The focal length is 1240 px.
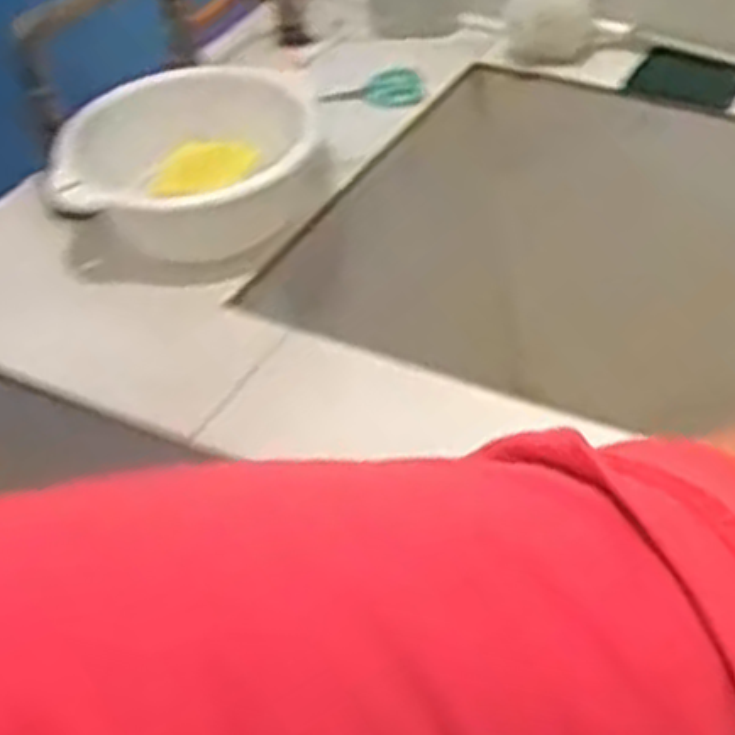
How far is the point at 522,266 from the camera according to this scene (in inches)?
42.58

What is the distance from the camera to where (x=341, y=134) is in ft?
3.65

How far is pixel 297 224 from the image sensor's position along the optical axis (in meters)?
1.01

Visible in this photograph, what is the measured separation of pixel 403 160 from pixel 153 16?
9.68 inches

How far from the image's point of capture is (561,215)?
1069mm

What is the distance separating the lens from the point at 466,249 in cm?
108.8

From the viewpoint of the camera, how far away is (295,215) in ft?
3.30

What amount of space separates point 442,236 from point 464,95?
161mm

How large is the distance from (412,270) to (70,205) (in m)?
0.29

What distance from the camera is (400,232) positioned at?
3.534ft

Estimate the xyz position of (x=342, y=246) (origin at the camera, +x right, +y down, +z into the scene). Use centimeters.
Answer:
(-2.0, -10.5, 108.6)

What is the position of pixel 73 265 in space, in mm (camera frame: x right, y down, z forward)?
(-233, -81, 1014)

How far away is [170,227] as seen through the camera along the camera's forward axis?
96.1cm

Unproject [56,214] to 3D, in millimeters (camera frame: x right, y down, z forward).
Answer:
(-245, -121, 1012)

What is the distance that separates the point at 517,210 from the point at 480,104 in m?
0.13

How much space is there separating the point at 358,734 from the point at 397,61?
107.2cm

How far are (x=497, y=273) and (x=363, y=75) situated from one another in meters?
0.25

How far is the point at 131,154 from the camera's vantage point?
105.3cm
